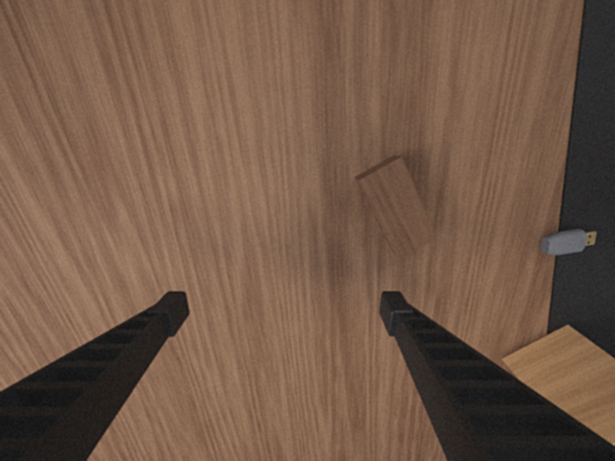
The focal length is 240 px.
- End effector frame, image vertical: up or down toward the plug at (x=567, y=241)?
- To point right at the plug at (x=567, y=241), the image-frame shift for the gripper is up.
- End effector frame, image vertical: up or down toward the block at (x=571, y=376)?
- To point right at the block at (x=571, y=376), the image-frame shift for the gripper is down.
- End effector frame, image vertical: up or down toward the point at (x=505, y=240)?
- To point right at the point at (x=505, y=240), the image-frame shift for the gripper is up.
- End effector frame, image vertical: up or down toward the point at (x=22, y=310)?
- To point right at the point at (x=22, y=310), the image-frame shift for the gripper is down.
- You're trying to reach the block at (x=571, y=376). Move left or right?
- To line up with the block at (x=571, y=376), the gripper must shift right.
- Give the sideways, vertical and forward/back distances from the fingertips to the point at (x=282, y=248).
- Measured from the fingertips in the gripper frame, the point at (x=282, y=248) lies 4 mm left, 9 mm up and 42 mm forward.
